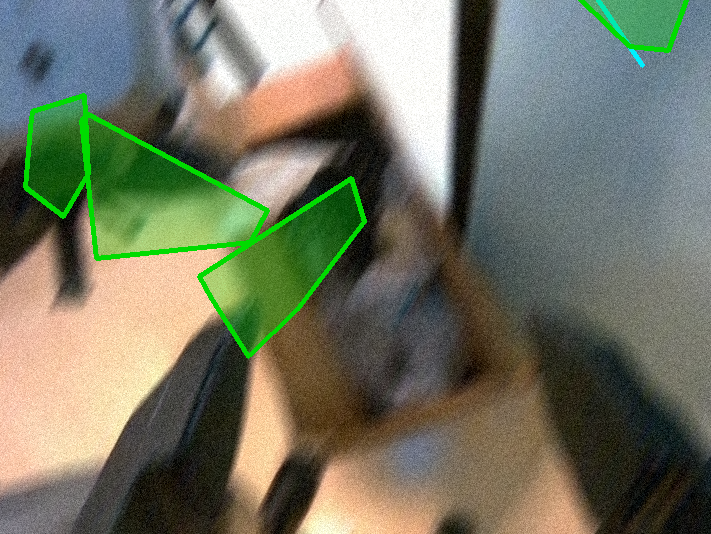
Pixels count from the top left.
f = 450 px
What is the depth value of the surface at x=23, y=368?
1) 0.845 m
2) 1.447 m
1)
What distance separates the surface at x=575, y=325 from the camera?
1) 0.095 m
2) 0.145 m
1)
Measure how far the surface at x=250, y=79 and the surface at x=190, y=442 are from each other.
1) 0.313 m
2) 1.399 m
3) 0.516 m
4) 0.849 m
4)
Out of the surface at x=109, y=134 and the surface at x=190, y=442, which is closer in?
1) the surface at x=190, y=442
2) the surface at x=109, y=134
1)
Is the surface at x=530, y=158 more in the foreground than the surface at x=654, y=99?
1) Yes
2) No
2)
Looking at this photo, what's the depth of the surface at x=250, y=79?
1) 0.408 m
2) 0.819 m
2)
